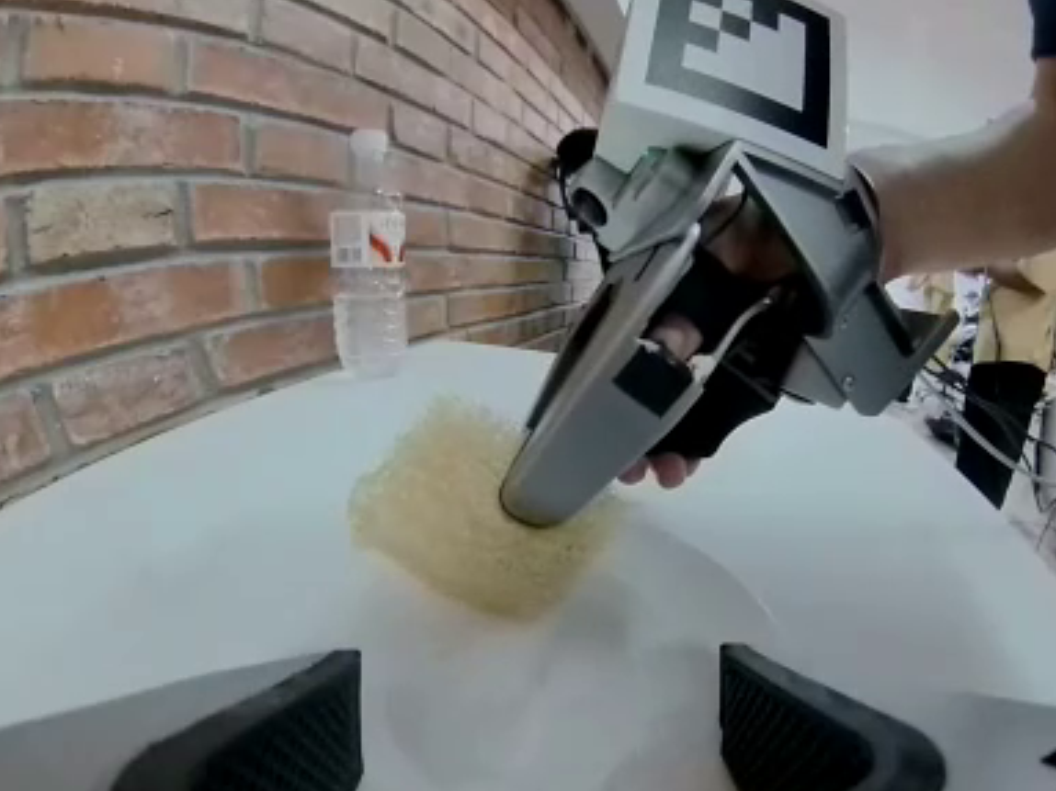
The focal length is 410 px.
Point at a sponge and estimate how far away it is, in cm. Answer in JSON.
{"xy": [428, 511], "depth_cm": 14.7}
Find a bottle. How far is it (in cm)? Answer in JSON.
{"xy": [368, 241], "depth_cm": 32.3}
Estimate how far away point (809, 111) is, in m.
0.098
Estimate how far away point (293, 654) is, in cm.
11.7
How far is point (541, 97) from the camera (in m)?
0.697
